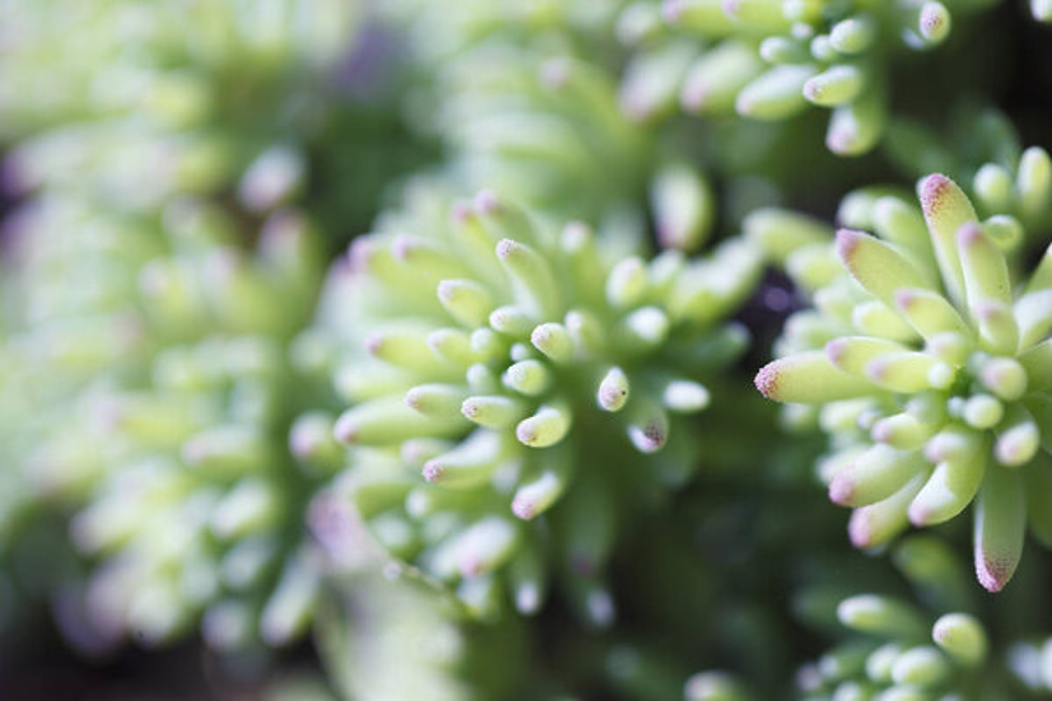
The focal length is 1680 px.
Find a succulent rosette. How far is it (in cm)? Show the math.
Location: (521, 389)
Edge pixels: (360, 509), (742, 242)
Apparent size = sqrt((742 - 360)^2 + (509 - 242)^2) = 466 px
Physical size: about 3.6 cm
Depth = focal length * physical size / apparent size = 1680 * 3.6 / 466 = 13.0 cm
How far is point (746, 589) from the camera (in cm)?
14.1
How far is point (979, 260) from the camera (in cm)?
11.3
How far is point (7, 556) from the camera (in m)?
0.165
